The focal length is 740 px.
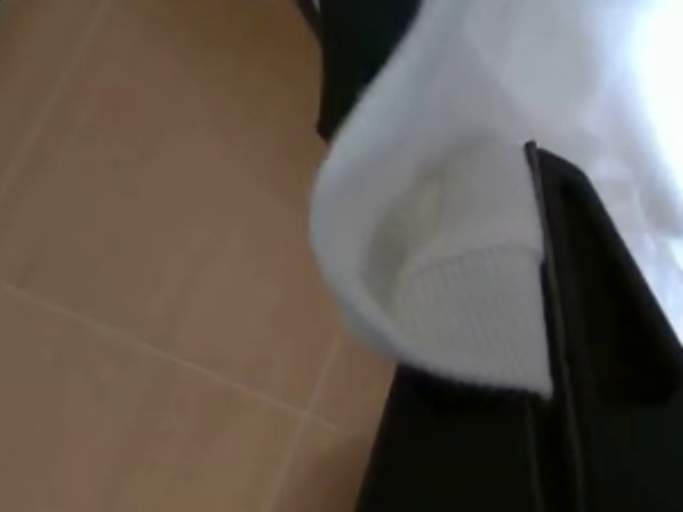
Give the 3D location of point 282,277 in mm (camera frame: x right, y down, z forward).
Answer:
(-108, 41, 1483)

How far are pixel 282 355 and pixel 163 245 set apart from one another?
0.35 metres

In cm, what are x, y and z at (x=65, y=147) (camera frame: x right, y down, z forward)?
(-59.0, -23.9, 171.8)

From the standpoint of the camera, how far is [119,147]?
66.19 inches

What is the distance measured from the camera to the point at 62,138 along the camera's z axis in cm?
172.7

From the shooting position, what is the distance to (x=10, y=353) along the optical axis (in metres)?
1.58

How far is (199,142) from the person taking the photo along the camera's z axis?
1.64 metres

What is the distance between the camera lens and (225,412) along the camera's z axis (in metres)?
1.43

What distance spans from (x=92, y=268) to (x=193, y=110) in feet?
1.27

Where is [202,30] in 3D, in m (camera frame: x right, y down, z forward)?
(-0.310, -0.512, 1.732)

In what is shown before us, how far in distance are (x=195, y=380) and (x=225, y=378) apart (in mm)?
58

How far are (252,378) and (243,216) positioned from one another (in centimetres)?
32.9

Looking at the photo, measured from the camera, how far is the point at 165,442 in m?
1.44

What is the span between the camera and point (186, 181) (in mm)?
1613

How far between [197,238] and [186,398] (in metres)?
0.31

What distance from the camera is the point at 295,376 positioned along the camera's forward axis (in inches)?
55.53

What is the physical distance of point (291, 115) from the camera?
5.233 feet

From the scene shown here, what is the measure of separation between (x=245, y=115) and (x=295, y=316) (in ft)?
1.53
